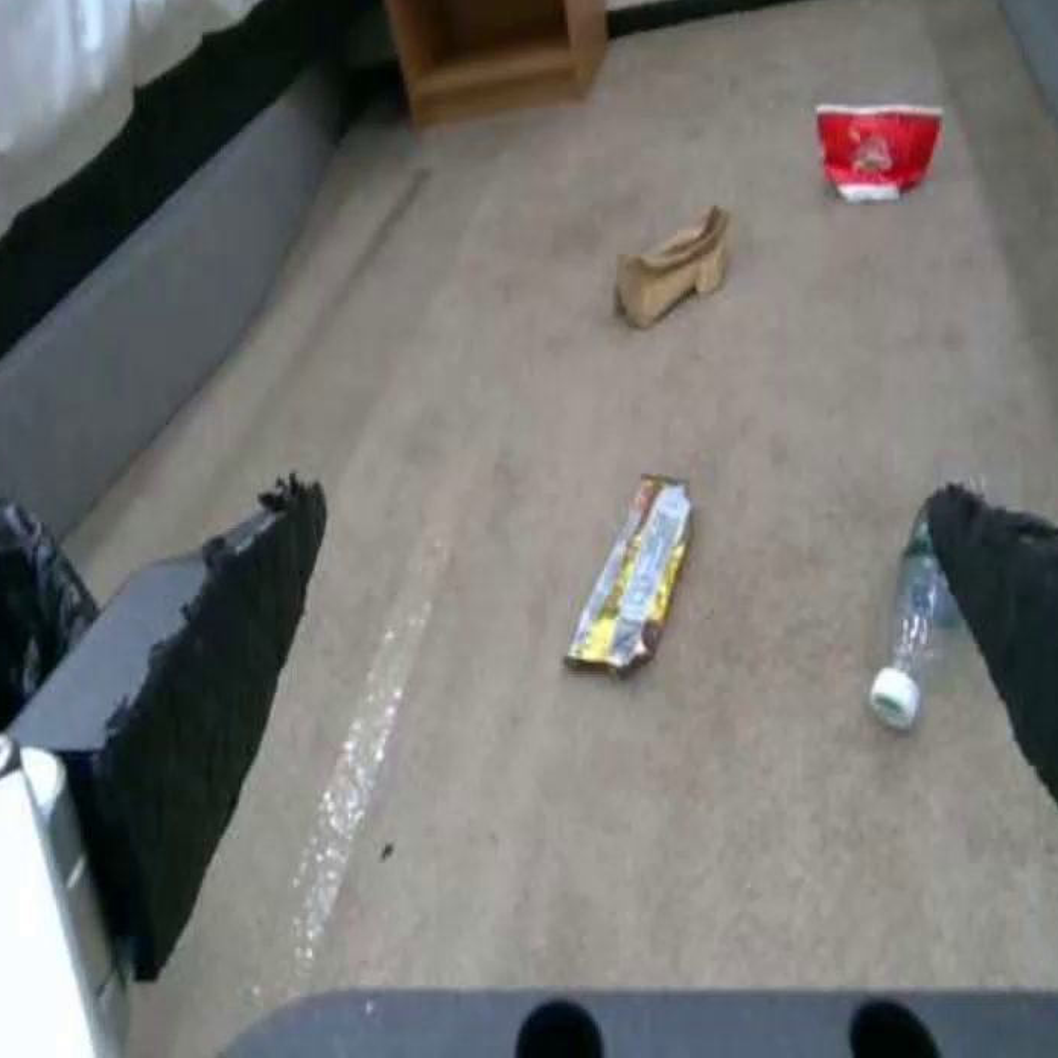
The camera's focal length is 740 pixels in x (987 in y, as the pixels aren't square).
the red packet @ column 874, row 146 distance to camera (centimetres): 102.7
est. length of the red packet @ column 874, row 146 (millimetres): 143
